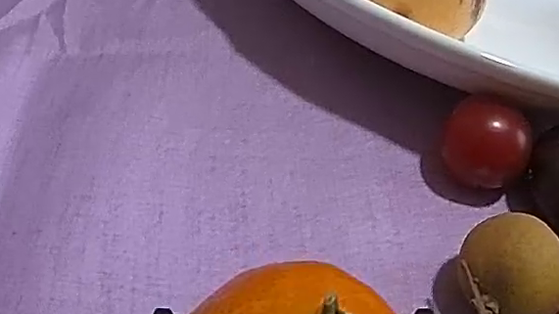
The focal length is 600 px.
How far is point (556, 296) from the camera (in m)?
0.132
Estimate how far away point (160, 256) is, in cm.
14.4
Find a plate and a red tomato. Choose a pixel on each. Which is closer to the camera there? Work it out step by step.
Plate: at (539, 45), depth: about 21.8 cm
Red tomato: at (486, 147), depth: about 16.0 cm
Comparison: 16.0 < 21.8
Answer: red tomato
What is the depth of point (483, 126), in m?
0.161
